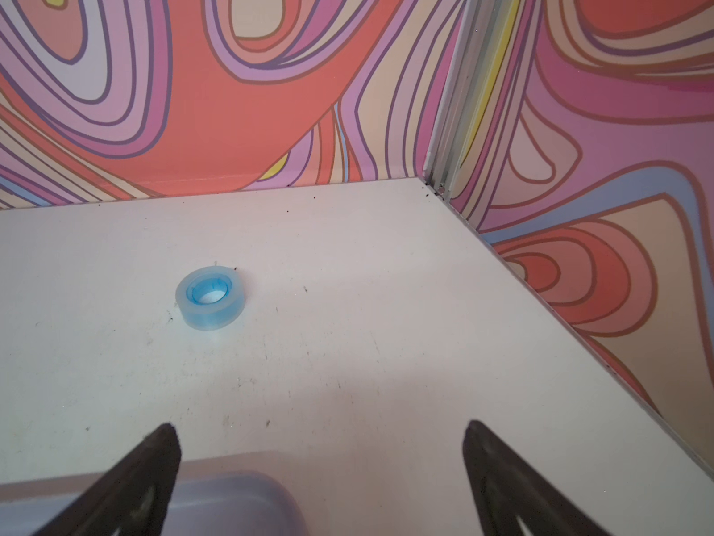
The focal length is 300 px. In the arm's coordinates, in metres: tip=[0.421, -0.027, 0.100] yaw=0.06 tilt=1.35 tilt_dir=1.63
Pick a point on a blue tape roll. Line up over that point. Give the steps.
Blue tape roll: pixel (208, 285)
Going straight down, the gripper lands at: (317, 523)
Offset right in the picture ≈ -0.100 m
Offset up in the picture ≈ 0.149 m
Picture right, in the arm's axes = (cos(yaw), sin(yaw)) = (cos(0.06), sin(0.06)) = (0.998, 0.060)
Picture up, in the arm's axes = (-sin(yaw), cos(yaw)) = (-0.060, 0.998)
Move = offset right × picture right + offset up × picture up = -0.100 × (0.998, 0.060) + 0.149 × (-0.060, 0.998) = (-0.109, 0.143) m
Target = tip + move = (0.421, -0.027) + (-0.109, 0.143) = (0.312, 0.116) m
Distance to move = √((-0.109)² + 0.143²) = 0.180 m
Lined up already (within 0.02 m)? 0.180 ≥ 0.02, so no
